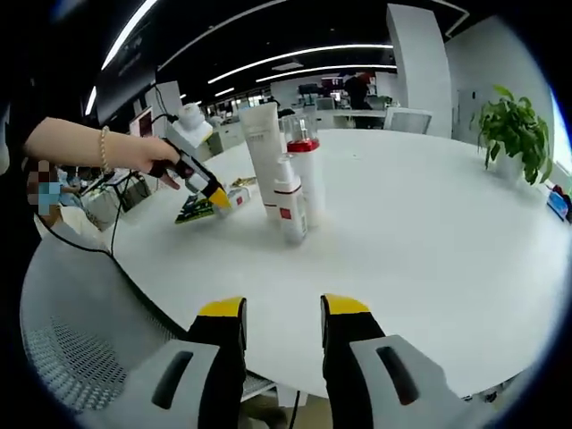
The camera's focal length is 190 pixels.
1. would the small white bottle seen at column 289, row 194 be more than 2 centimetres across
yes
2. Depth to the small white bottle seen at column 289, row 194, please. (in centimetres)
about 22.1 centimetres
